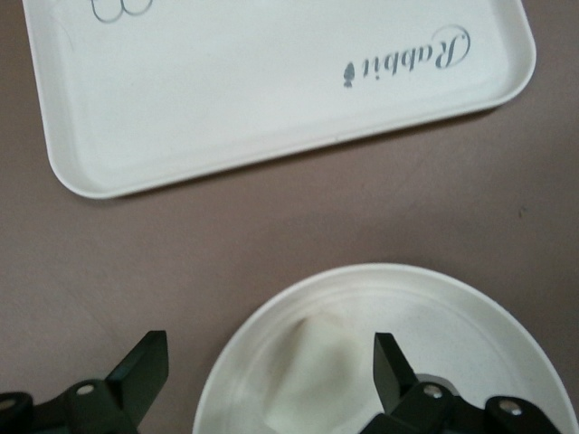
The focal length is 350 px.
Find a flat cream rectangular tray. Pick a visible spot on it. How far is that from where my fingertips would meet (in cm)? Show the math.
Where the fingertips would meet: at (270, 353), depth ≈ 16.4 cm
Flat cream rectangular tray: at (270, 100), depth ≈ 22.1 cm
Forward = object depth - fingertip depth = 22.1 - 16.4 = 5.7 cm
Right of the fingertips ≈ -0.3 cm
Down from the fingertips ≈ -13.8 cm
Straight-line distance = √(forward² + right² + down²) = √(5.7² + (-0.3)² + (-13.8)²) = 14.9 cm
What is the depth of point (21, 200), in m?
0.220
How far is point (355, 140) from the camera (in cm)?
21.9
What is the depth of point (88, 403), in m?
0.101
